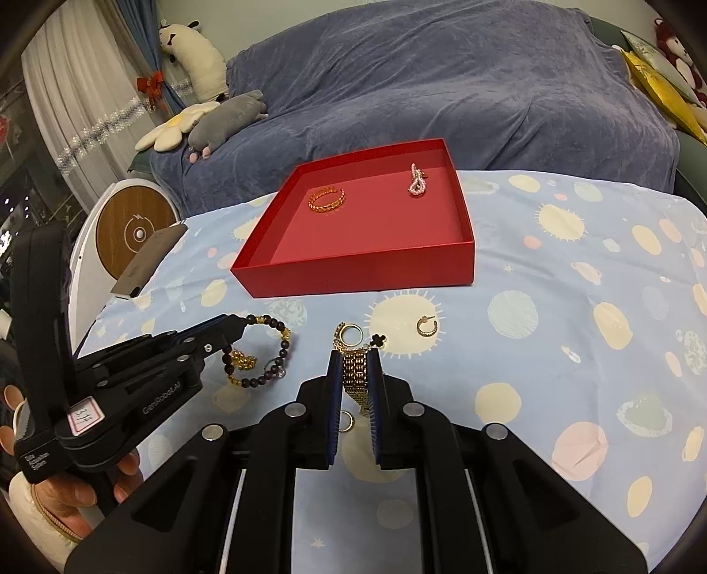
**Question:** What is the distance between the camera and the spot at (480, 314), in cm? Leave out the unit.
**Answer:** 21

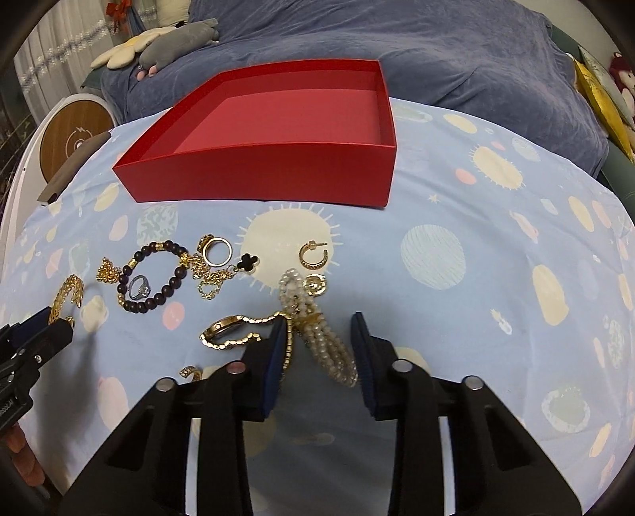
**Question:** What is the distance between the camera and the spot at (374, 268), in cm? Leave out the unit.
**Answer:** 14

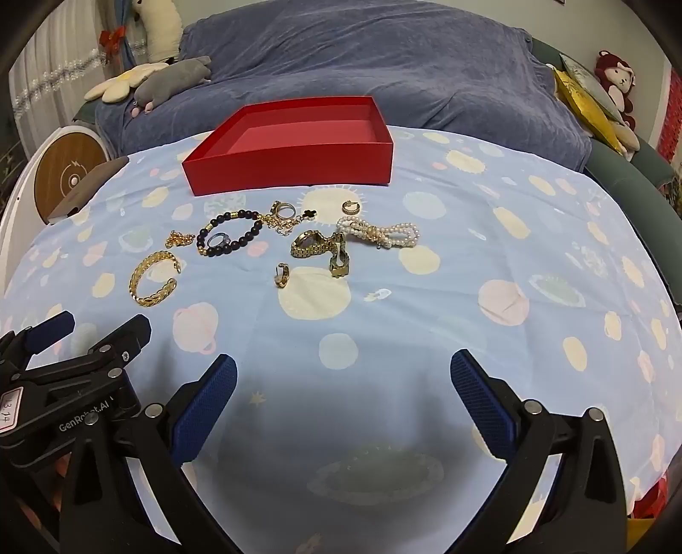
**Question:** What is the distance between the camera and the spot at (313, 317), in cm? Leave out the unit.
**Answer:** 18

